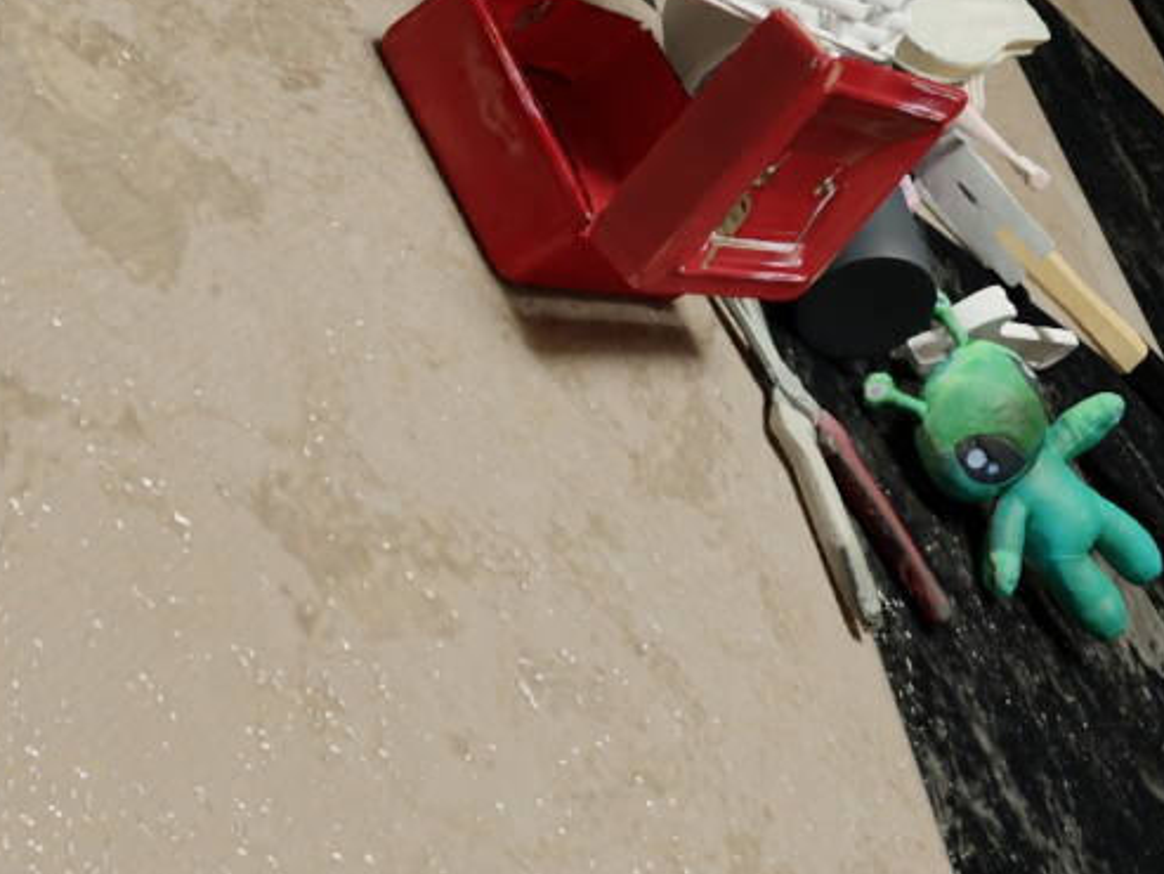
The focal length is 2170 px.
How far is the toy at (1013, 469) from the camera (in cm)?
109.3
